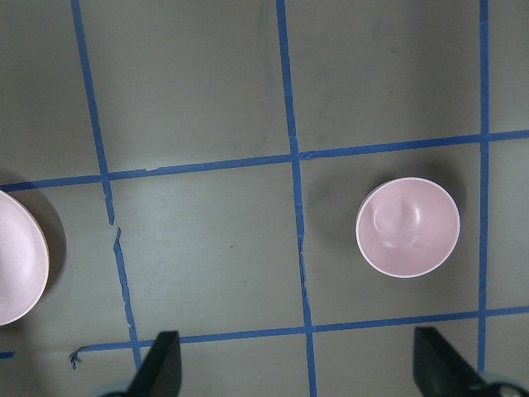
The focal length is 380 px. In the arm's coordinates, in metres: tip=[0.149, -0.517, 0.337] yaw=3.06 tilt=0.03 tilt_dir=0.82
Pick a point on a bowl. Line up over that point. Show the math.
Bowl: at (408, 223)
Where the gripper would land: (280, 208)
Error right in the image ~ 0.163 m
Error up in the image ~ -0.023 m
Image right, in the arm's axes = (cos(yaw), sin(yaw)) = (cos(3.06), sin(3.06)) = (-0.997, 0.082)
Image up, in the arm's axes = (-sin(yaw), cos(yaw)) = (-0.082, -0.997)
Move = error right * image right + error up * image up = 0.163 * (-0.997, 0.082) + (-0.023) * (-0.082, -0.997) = (-0.161, 0.036) m
Goal = tip + move = (0.149, -0.517) + (-0.161, 0.036) = (-0.012, -0.481) m
Length of the move = sqrt((-0.161)**2 + 0.036**2) = 0.165 m
Already lined up (within 0.02 m)? 0.165 >= 0.02, so no
